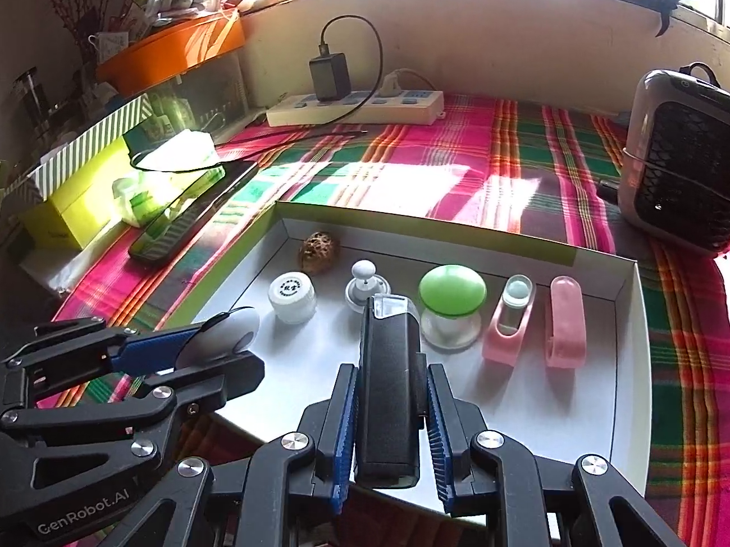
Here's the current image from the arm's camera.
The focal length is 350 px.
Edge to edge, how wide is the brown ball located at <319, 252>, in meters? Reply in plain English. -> The brown ball located at <319, 252> measures 0.025 meters across.
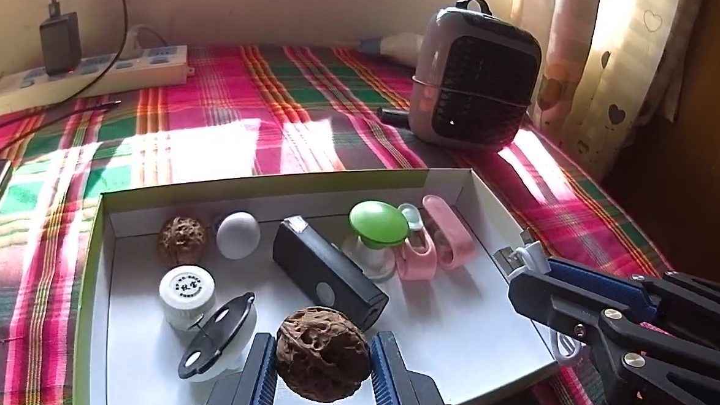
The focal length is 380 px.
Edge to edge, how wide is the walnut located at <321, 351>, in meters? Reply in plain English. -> The walnut located at <321, 351> measures 0.028 meters across.
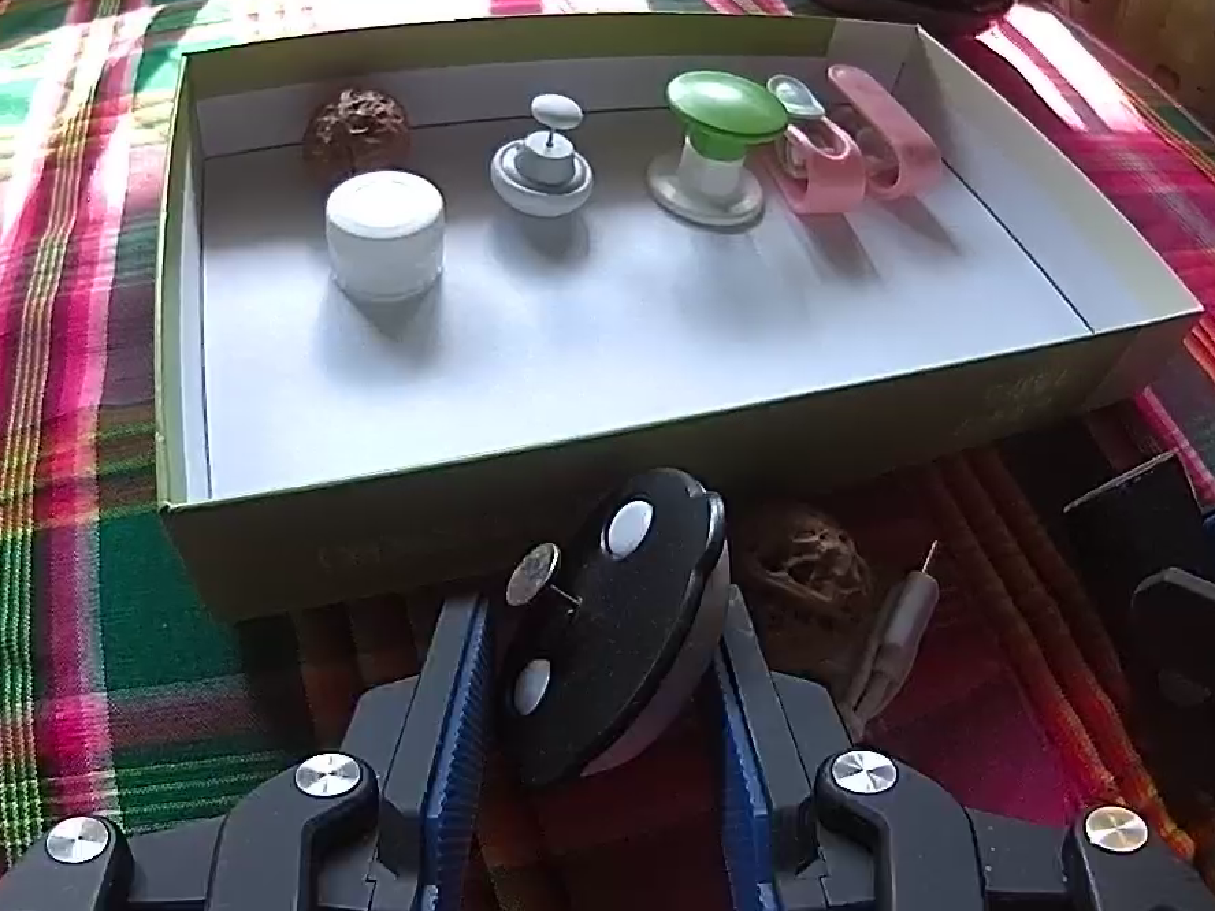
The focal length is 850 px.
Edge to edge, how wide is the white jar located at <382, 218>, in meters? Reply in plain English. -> The white jar located at <382, 218> measures 0.026 meters across.
